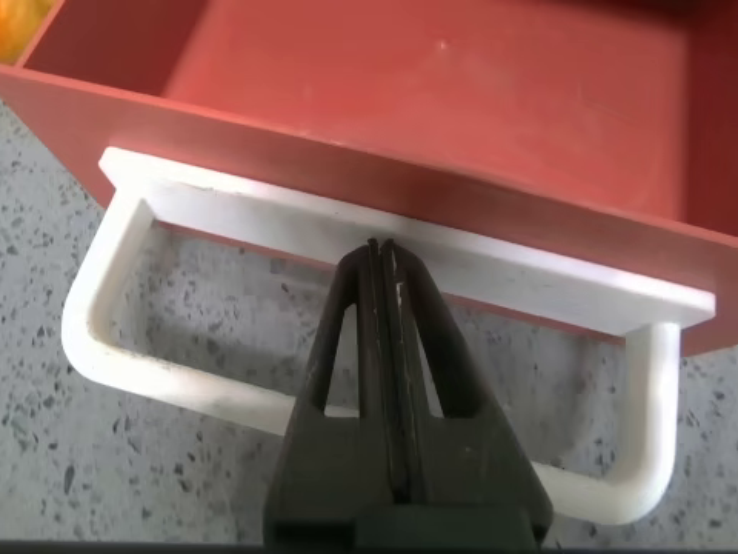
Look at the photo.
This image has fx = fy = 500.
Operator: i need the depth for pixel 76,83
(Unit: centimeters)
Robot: 10.0 centimeters.
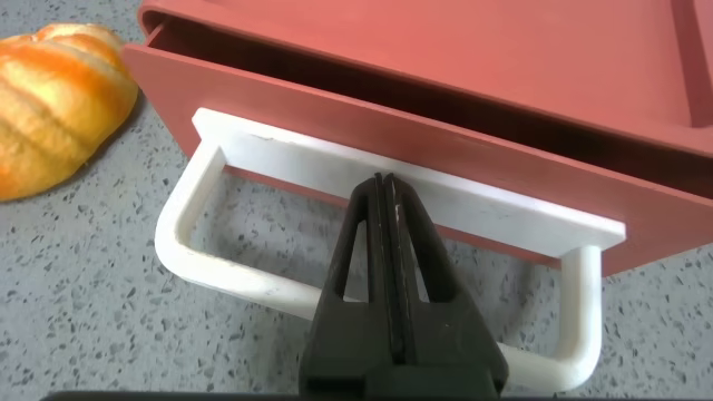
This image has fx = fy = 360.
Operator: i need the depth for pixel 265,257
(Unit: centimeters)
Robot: 16.1 centimeters.
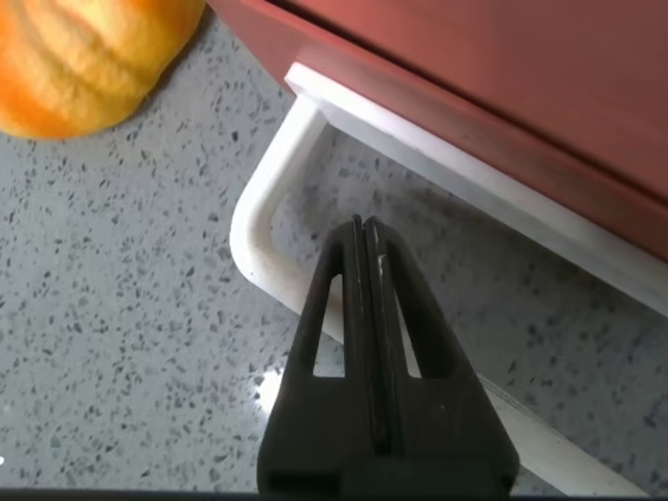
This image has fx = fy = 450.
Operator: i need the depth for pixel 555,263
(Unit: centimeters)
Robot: 14.5 centimeters.
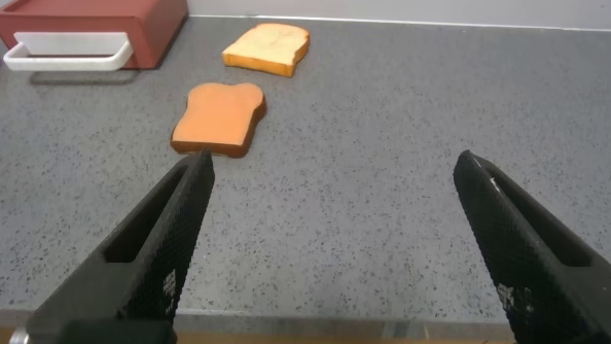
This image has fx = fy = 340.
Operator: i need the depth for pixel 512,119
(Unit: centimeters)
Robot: 42.3 centimeters.
